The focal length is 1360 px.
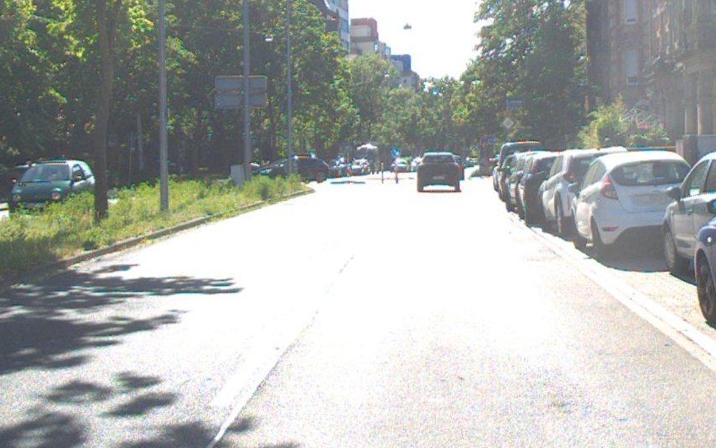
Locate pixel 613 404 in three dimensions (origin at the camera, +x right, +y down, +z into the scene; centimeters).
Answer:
(157, 106, 833)

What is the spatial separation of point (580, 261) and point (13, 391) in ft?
37.1

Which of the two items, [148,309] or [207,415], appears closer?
[207,415]

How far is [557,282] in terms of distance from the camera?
52.1 feet

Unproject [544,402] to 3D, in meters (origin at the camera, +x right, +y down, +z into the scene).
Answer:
(1.14, 1.04, 8.34)

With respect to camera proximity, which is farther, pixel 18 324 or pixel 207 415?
pixel 18 324

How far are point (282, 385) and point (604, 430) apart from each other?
2.42 metres

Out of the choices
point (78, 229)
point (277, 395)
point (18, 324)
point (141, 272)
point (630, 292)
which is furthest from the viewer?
point (78, 229)

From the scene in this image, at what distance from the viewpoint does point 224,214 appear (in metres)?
31.7

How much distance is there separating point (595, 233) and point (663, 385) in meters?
11.2

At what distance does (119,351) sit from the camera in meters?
10.6

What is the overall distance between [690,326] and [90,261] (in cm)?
967

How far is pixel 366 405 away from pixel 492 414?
785 millimetres

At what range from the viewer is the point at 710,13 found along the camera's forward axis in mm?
43871

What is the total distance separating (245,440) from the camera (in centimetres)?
733

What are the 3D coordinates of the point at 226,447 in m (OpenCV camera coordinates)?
(-0.68, 1.10, 7.23)

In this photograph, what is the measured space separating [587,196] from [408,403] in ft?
41.7

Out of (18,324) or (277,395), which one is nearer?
(277,395)

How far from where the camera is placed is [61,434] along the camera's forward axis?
7.51m

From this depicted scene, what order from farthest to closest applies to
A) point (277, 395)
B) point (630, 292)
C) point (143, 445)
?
point (630, 292), point (277, 395), point (143, 445)

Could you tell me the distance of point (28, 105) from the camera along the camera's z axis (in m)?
64.9

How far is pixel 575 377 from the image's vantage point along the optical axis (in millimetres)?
9214

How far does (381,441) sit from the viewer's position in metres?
7.23
